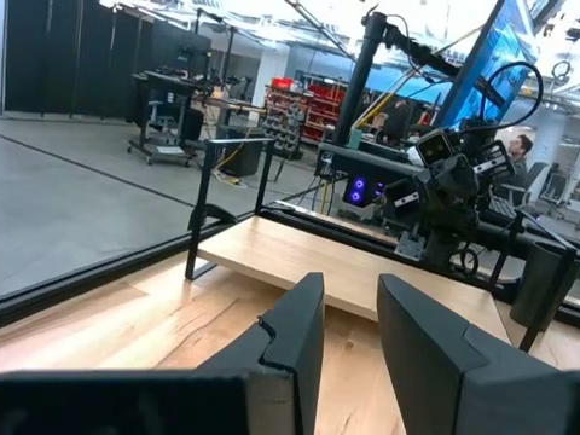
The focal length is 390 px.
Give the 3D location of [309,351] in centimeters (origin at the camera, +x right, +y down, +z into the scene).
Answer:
(0.4, 2.3, 6.7)

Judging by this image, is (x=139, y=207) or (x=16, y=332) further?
(x=139, y=207)

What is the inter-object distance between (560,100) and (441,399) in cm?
453.0

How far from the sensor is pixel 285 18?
4.087 meters

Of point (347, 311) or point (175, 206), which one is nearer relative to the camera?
point (347, 311)

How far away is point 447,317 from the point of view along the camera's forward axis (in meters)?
0.074

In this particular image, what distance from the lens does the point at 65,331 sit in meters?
0.398

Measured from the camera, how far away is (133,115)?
4678mm

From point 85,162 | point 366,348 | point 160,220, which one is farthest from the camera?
point 85,162

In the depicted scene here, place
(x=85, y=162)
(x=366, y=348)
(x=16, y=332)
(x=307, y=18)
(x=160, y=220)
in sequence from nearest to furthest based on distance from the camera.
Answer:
(x=16, y=332), (x=366, y=348), (x=160, y=220), (x=85, y=162), (x=307, y=18)

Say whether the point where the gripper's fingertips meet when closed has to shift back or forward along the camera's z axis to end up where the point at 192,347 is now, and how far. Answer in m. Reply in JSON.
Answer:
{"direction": "forward", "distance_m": 0.308}

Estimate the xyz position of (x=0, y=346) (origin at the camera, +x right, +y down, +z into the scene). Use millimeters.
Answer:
(-260, 116, 366)

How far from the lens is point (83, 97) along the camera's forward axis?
14.333 ft

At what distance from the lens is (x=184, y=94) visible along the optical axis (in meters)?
4.162

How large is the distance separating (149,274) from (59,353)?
0.539 feet

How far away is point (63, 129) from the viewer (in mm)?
3741

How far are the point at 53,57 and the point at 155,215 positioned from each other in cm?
272.6

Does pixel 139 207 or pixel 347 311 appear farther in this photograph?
pixel 139 207

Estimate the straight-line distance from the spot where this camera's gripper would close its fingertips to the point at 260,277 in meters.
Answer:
0.409

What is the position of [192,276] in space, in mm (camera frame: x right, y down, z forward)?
(-130, 79, 536)

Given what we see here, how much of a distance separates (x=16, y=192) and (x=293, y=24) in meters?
2.999

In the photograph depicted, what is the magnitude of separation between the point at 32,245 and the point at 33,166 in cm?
116.4

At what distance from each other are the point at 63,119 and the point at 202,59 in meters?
1.549

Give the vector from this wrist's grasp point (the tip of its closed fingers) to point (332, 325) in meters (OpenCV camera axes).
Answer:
(0.039, 0.122, 0.401)

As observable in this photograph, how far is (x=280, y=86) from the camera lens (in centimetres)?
393.0

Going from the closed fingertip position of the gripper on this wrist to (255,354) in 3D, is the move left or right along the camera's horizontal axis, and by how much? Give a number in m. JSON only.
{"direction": "left", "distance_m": 0.023}

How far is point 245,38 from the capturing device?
13.994ft
